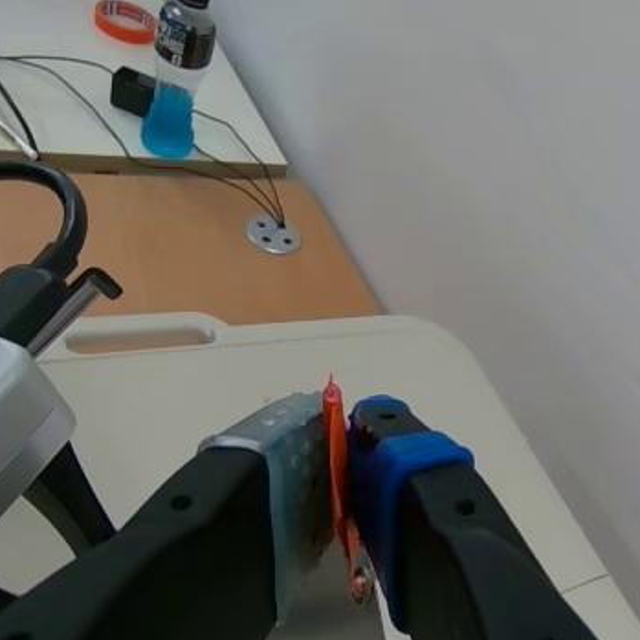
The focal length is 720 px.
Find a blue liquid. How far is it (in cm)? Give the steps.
Location: (169, 118)
Endpoints: (166, 85), (166, 156)
Apparent size = 156 - 85 = 71 px
Actual size ≈ 9.0 cm
Depth = focal length · actual size / apparent size = 720 · 9.0 / 71 = 91.3 cm
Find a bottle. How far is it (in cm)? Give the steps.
Location: (186, 35)
Endpoints: (157, 63), (204, 72)
Apparent size = √((204 - 157)² + (72 - 63)²) = 48 px
Actual size ≈ 5.8 cm
Depth = focal length · actual size / apparent size = 720 · 5.8 / 48 = 87.0 cm
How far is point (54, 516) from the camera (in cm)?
22.6
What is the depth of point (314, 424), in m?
0.117
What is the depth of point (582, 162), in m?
0.672
